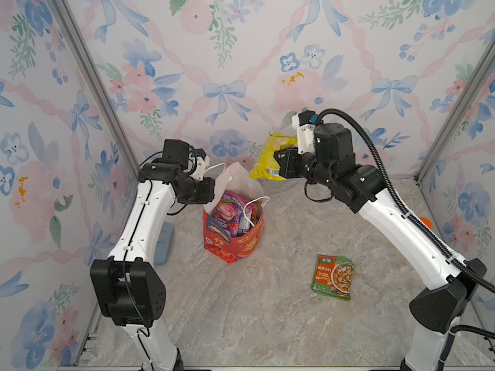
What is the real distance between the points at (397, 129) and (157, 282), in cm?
99.9
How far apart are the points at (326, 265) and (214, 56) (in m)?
0.74
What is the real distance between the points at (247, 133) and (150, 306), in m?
0.78
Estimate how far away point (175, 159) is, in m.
0.66
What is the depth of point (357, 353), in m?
0.81
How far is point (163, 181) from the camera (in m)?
0.58
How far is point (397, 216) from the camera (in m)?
0.50
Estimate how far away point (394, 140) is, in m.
1.14
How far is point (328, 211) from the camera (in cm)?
112.5
